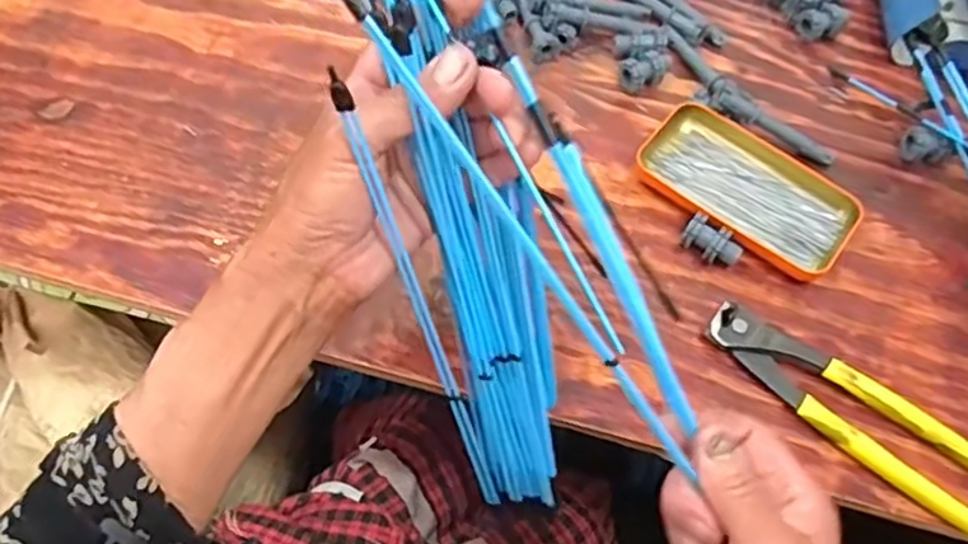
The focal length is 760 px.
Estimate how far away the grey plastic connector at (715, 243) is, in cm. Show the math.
Edges: (685, 225), (739, 259)
True size ≈ 4.2 cm
Size in the image = √((739 - 685)² + (259 - 225)²) = 64 px
Depth = focal length × true size / size in the image = 760 × 4.2 / 64 = 49.9 cm
